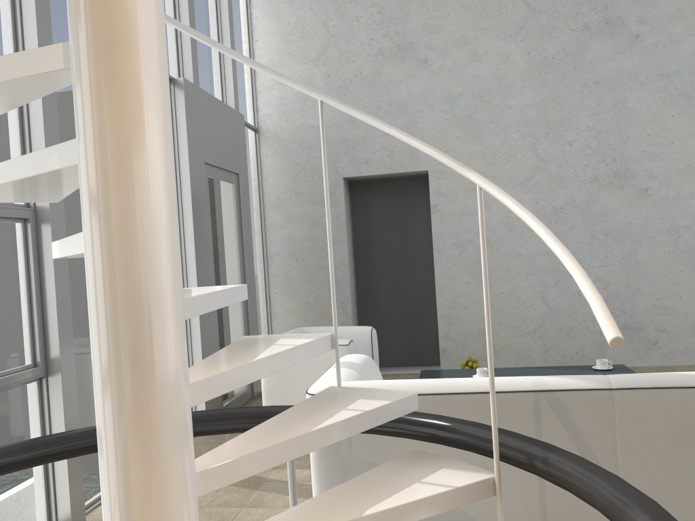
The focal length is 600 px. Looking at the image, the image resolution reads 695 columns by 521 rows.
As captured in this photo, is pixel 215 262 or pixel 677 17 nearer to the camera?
pixel 215 262

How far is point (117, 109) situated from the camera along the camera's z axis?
1.23 m

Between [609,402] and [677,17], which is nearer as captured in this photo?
[609,402]

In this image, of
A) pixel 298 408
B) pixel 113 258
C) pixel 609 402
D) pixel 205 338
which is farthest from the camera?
pixel 205 338

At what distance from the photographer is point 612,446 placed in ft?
7.99

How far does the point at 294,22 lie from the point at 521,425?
17.2 feet

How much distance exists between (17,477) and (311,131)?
4515 millimetres

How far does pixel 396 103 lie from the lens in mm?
6266

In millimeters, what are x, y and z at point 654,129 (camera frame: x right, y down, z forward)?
(2982, -1275, 5844)

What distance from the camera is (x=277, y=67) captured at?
648 centimetres

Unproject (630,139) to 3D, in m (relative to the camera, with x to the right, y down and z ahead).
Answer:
(2.77, -1.18, 5.88)

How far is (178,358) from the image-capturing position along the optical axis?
4.24 feet

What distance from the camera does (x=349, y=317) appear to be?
6405mm

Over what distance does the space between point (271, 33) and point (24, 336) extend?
4637 mm

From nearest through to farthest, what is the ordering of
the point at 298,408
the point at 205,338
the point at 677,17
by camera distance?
1. the point at 298,408
2. the point at 205,338
3. the point at 677,17

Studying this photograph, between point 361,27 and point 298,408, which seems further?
point 361,27

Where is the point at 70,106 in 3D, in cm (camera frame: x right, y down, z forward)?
(-153, -86, 333)

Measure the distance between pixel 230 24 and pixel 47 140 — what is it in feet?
10.4

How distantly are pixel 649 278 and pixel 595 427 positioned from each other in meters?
3.98

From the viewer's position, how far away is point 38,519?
2.88 meters

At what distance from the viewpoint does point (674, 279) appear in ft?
19.2

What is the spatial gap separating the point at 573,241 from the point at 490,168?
110 cm

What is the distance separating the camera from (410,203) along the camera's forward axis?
6.62 metres
